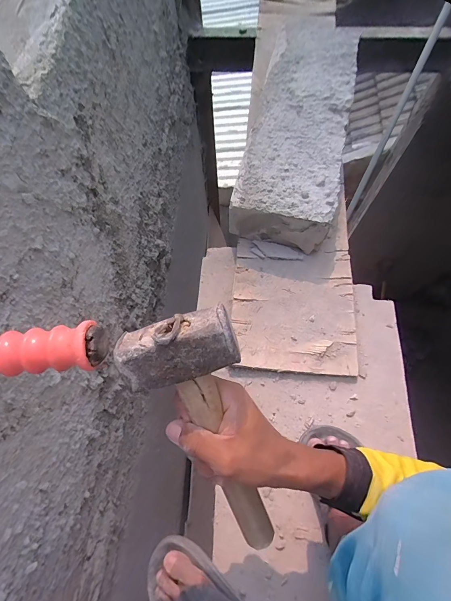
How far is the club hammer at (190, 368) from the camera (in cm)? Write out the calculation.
Edges: (175, 314), (253, 548)
Actual size across the line of sight ≈ 23.5 cm
Apparent size = √((253 − 175)² + (548 − 314)²) = 247 px
Focal length ≈ 310 px
Depth = focal length × actual size ÷ apparent size = 310 × 23.5 ÷ 247 = 29.5 cm
